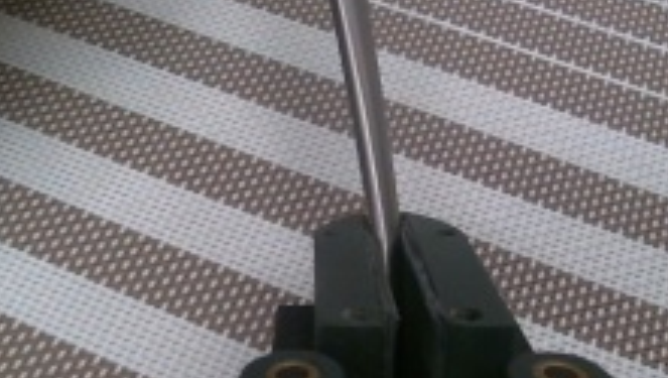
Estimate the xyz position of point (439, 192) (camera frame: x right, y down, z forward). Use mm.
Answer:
(20, 1, 126)

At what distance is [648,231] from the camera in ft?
0.407

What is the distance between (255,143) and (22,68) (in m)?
0.052

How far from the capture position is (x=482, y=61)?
0.141m

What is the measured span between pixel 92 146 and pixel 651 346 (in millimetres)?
110

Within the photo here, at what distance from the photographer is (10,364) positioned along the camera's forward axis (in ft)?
0.353

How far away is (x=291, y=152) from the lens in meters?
0.129

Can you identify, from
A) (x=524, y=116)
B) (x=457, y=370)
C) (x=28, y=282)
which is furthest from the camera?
(x=524, y=116)

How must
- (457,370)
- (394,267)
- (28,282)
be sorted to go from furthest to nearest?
(28,282) → (394,267) → (457,370)

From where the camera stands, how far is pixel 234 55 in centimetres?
13.9

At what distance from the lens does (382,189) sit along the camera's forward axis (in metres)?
0.097

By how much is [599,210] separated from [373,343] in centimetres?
7.1

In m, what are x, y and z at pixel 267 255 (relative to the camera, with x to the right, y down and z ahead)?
(-0.012, 0.012, 0.119)

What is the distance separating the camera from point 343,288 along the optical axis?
0.081 metres

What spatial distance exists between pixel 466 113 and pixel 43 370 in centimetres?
9.2

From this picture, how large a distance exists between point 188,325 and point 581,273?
7.1 centimetres

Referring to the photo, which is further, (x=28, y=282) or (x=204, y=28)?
(x=204, y=28)

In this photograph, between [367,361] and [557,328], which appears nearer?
[367,361]

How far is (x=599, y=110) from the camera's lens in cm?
13.7

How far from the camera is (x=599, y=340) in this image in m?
0.114

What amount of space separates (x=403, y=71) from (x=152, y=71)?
0.052m

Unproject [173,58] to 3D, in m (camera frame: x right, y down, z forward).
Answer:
(-0.033, -0.027, 0.139)

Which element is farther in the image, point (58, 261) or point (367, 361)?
point (58, 261)
